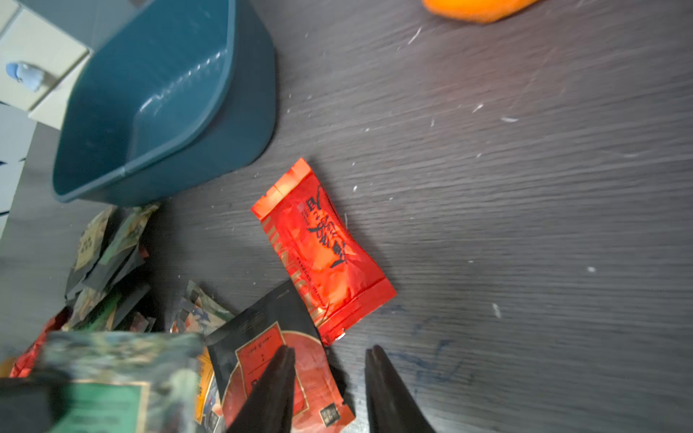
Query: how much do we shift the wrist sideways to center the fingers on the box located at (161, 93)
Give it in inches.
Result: 9 in left.
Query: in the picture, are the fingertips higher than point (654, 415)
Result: Yep.
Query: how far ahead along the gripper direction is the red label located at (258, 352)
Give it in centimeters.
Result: ~4 cm.
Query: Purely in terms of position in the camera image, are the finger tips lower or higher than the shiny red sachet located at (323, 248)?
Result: Lower.
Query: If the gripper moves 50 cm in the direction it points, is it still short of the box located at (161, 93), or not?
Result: Nope.
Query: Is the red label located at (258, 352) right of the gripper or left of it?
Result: Left.
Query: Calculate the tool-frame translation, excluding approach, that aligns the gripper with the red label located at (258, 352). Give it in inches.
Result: 2 in left and 2 in down.
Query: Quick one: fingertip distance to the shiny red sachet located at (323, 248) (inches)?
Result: ~3 in.
